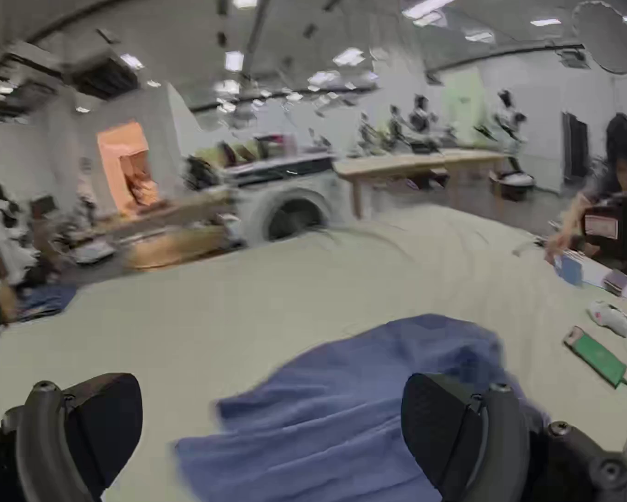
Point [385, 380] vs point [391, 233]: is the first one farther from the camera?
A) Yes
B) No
B) No
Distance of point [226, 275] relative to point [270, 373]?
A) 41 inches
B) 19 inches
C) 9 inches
B) 19 inches
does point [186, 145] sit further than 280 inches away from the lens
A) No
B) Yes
A) No
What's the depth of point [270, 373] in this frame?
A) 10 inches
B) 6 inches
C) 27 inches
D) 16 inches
D) 16 inches
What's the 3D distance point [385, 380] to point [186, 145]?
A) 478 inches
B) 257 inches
B) 257 inches
